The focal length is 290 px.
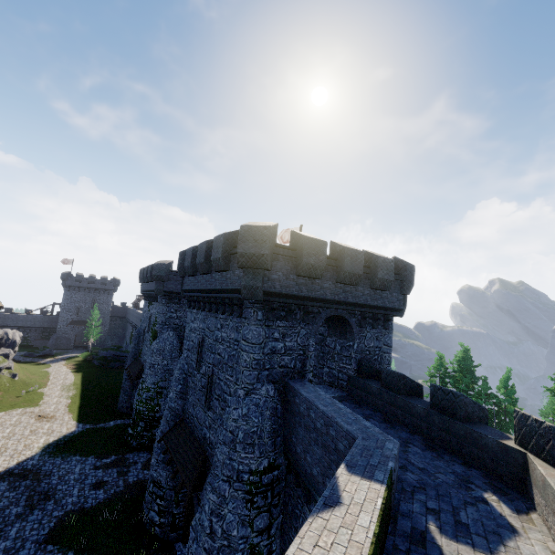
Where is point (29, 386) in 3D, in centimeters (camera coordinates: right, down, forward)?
(-3245, 1437, 3825)

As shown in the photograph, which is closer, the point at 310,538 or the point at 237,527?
the point at 310,538

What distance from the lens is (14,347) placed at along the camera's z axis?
1694 inches

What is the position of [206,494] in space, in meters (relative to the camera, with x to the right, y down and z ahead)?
(-2.94, 9.04, 12.20)

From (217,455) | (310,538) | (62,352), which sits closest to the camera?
(310,538)

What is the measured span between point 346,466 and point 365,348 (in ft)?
35.2

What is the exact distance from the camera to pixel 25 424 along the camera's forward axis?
91.2 ft

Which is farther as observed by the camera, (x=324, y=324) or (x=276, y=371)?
(x=324, y=324)

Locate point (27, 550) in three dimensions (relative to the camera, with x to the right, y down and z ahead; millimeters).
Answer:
(-12873, 14132, 15123)

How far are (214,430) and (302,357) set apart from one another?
5.57m

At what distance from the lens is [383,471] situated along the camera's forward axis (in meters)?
6.17

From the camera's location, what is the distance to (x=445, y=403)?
1043 cm

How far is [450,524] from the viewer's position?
629 centimetres

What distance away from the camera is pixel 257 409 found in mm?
12083

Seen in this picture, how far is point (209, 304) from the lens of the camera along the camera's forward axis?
55.0 feet

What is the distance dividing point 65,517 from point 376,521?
72.0 feet

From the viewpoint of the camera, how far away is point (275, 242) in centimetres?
1293

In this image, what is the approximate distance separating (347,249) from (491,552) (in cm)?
1108

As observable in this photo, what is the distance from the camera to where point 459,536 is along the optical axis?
19.5ft

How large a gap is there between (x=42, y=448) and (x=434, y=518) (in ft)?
100

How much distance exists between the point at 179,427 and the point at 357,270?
13713mm

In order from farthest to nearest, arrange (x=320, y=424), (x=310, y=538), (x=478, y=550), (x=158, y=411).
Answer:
(x=158, y=411) > (x=320, y=424) > (x=478, y=550) > (x=310, y=538)

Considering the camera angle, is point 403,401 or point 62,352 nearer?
point 403,401
